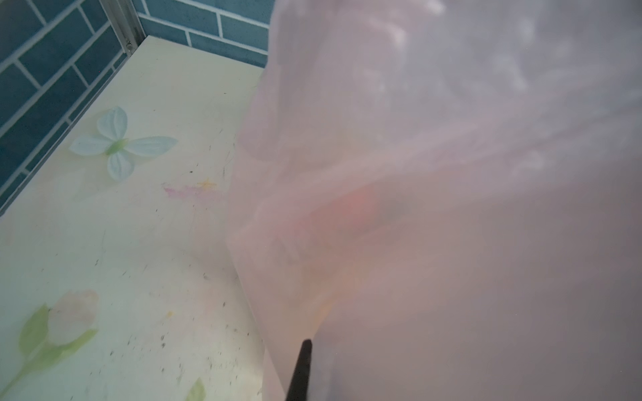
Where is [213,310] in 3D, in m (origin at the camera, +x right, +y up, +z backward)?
(-0.105, -0.090, -0.239)

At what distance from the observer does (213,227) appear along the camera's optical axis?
0.277 m

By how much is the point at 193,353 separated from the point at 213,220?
0.444 feet

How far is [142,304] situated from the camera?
0.755ft

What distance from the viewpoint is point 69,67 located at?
0.336m

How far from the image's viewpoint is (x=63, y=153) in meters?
0.281

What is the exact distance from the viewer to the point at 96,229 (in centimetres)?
25.2

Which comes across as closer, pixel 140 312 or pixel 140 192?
pixel 140 312

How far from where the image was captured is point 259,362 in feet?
0.748

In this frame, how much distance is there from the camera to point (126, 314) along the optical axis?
0.735 ft

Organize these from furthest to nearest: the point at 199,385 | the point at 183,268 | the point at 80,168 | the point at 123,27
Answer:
the point at 123,27 → the point at 80,168 → the point at 183,268 → the point at 199,385

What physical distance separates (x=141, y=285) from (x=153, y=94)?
0.274m

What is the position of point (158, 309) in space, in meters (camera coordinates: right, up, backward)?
(-0.158, -0.086, -0.231)

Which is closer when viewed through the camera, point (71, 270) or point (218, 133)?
point (71, 270)

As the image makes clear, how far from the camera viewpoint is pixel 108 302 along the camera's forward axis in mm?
226

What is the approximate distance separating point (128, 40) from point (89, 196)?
318 mm

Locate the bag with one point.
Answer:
(452, 174)

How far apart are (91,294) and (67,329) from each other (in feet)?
0.104
